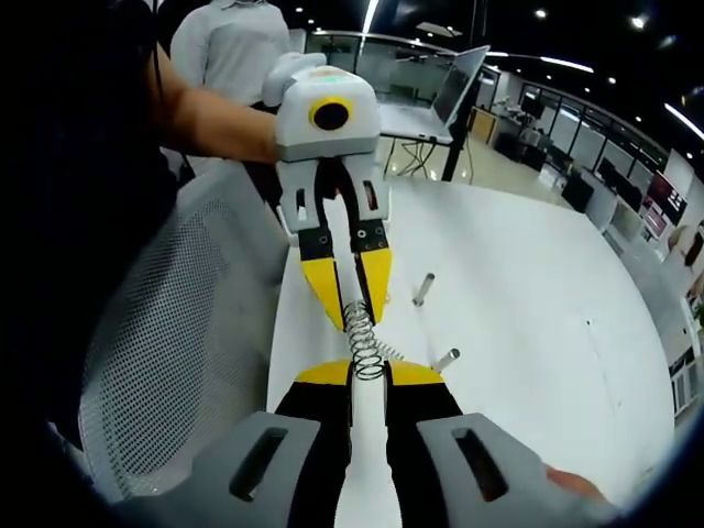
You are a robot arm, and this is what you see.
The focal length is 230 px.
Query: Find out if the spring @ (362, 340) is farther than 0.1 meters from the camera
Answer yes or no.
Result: Yes
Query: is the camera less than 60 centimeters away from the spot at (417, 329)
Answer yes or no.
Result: Yes
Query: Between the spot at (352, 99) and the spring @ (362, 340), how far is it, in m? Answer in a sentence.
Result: The spring @ (362, 340) and the spot at (352, 99) are 0.145 meters apart.
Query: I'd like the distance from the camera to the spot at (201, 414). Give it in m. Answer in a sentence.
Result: The spot at (201, 414) sits 0.145 meters from the camera.
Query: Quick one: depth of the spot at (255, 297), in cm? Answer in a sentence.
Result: From the viewpoint of this photo, the spot at (255, 297) is 28.5 centimeters away.
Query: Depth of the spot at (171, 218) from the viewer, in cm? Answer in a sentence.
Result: The estimated depth of the spot at (171, 218) from the camera is 16.6 centimeters.
